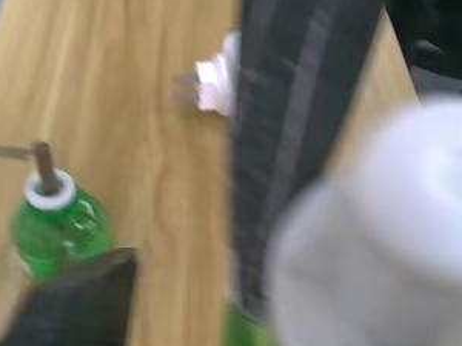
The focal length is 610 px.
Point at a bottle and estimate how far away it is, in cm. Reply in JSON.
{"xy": [59, 222], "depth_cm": 27.8}
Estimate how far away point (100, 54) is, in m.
0.414
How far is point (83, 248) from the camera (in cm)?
28.8
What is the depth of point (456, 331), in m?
0.063
